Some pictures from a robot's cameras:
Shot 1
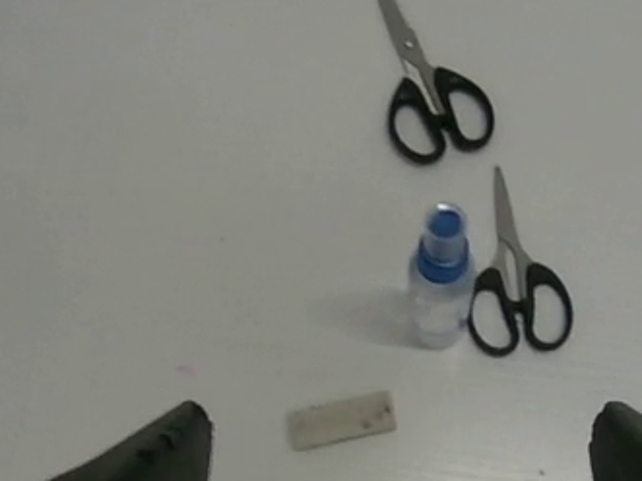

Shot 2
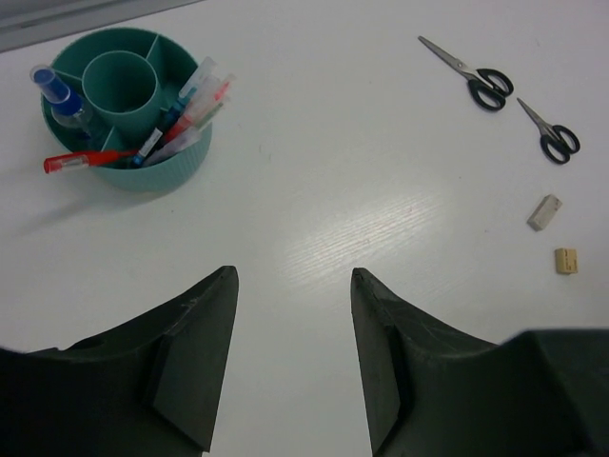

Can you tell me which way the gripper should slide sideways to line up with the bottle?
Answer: Left.
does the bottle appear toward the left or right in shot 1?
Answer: Right.
